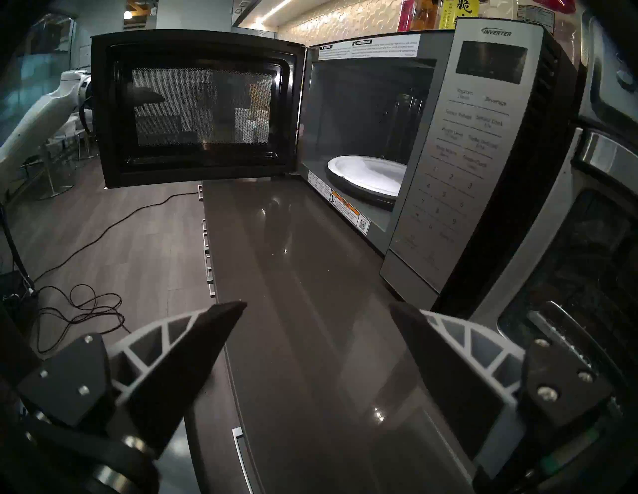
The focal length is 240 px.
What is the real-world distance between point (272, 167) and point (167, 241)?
147.0cm

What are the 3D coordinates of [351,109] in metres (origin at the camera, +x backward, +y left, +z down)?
(-0.589, -0.091, -0.333)

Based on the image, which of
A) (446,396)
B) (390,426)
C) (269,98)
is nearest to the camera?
(446,396)

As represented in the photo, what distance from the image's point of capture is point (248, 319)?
25.1cm

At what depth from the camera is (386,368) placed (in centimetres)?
22.2

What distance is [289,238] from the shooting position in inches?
15.40

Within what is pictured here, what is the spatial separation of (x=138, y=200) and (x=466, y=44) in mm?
2667

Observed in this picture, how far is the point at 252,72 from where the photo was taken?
455 mm

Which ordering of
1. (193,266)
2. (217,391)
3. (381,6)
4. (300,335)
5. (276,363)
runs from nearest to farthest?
(276,363) → (300,335) → (381,6) → (217,391) → (193,266)

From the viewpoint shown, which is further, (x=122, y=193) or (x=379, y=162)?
(x=122, y=193)

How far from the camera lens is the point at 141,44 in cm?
31.2

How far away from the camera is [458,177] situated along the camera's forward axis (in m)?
0.202

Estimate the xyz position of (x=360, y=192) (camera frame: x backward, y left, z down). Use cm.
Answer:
(-45.1, -8.4, -9.3)

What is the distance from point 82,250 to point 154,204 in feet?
2.574

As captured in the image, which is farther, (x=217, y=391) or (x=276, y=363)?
(x=217, y=391)

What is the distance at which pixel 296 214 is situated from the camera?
46.7 cm

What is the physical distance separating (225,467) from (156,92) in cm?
107.5

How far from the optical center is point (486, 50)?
0.512 ft

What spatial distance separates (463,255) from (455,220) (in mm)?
32

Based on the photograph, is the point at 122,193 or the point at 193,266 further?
the point at 122,193

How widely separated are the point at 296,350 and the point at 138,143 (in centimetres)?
45.4

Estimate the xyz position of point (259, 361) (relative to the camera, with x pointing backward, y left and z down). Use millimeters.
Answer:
(-213, 51, 109)

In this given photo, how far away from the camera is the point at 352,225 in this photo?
45.3 cm
